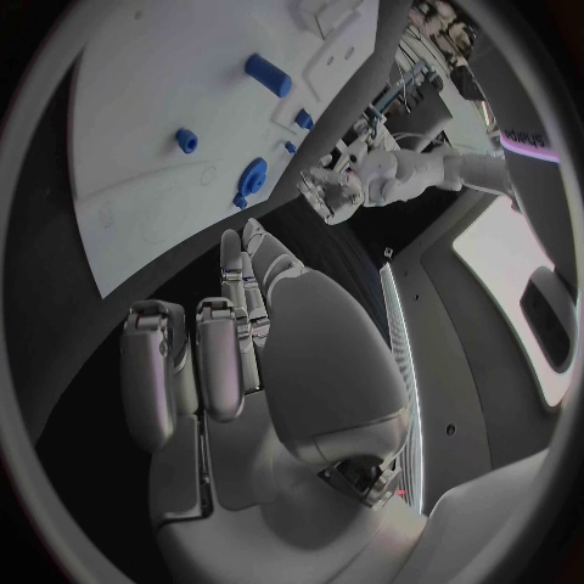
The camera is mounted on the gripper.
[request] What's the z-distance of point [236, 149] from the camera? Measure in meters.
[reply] Around 0.17 m.
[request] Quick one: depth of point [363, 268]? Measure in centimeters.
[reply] It's 197 cm away.
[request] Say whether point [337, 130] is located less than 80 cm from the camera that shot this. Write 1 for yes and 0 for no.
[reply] 1
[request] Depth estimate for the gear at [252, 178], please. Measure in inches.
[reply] That's 9 in.
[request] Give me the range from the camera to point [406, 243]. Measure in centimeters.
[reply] Close to 233 cm.
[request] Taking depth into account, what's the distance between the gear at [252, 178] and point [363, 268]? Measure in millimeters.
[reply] About 2026 mm apart.
